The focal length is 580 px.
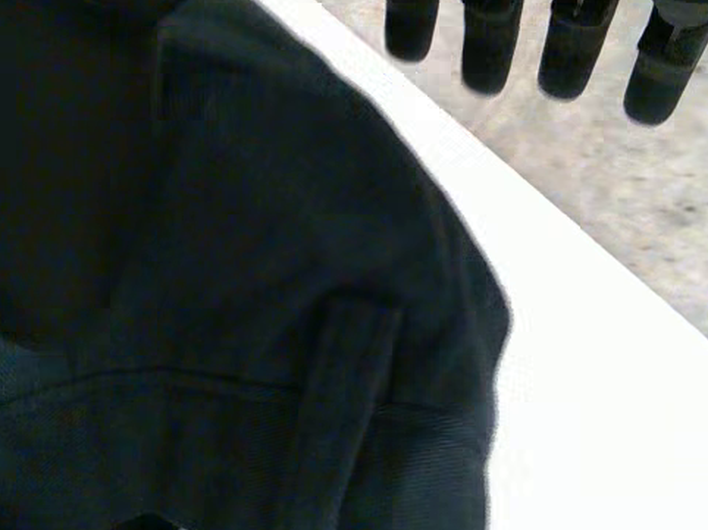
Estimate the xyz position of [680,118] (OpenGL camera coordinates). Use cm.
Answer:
(28.7, 12.9, -49.4)

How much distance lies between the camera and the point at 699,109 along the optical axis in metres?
0.484

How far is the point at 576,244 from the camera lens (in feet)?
1.710

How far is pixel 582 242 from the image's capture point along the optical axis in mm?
535

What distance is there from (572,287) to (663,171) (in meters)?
0.169

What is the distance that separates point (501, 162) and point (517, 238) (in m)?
0.154

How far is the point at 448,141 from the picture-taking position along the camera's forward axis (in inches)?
22.02

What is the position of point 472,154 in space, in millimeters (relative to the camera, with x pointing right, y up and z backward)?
(117, 108, -566)

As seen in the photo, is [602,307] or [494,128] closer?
[602,307]

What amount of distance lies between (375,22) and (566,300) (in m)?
0.397

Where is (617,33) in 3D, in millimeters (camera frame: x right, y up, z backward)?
(236, 208, -508)

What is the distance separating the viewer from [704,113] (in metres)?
0.483

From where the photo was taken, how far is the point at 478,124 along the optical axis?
60.5 centimetres

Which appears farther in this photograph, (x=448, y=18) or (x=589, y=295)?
(x=448, y=18)

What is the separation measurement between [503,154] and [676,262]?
7.79 inches

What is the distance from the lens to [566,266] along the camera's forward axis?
1.525ft

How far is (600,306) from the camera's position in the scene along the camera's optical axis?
0.436 m

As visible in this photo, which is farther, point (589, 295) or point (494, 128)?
point (494, 128)

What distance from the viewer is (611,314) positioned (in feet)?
1.426

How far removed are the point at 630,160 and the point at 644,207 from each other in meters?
0.046

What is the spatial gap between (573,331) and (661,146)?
9.23 inches
